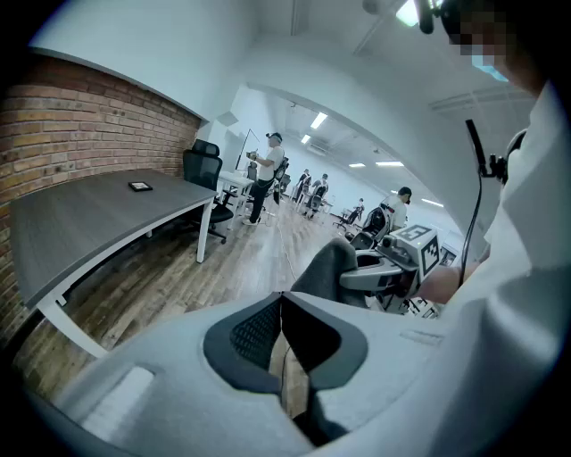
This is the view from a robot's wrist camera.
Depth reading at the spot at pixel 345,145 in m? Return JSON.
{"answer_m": 4.18}

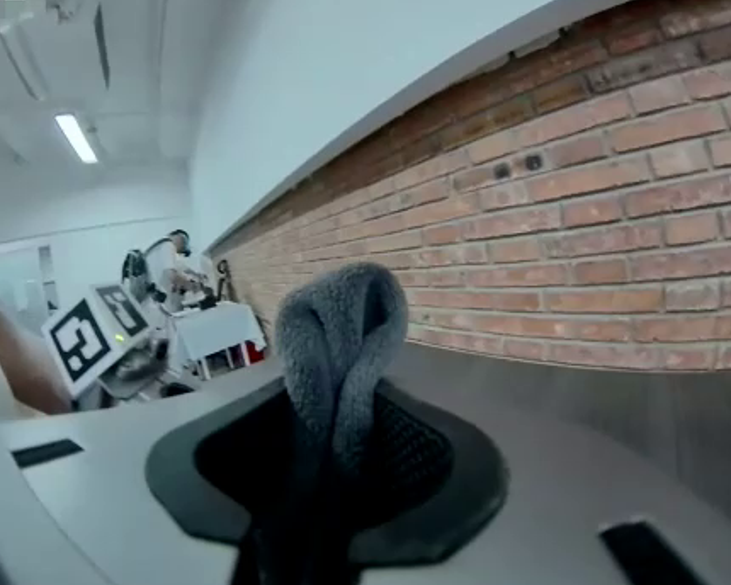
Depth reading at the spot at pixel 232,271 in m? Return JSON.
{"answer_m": 2.72}

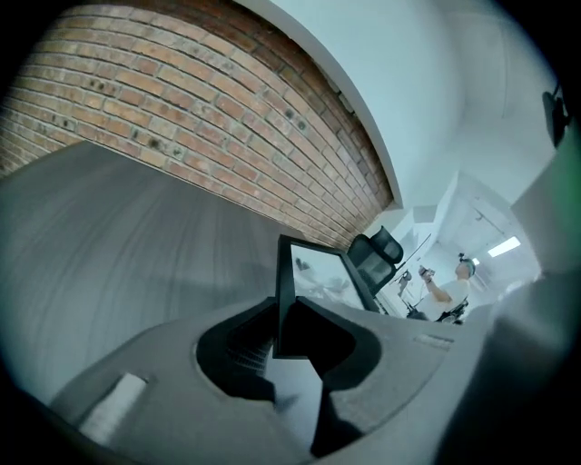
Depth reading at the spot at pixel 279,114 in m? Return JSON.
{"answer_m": 0.44}

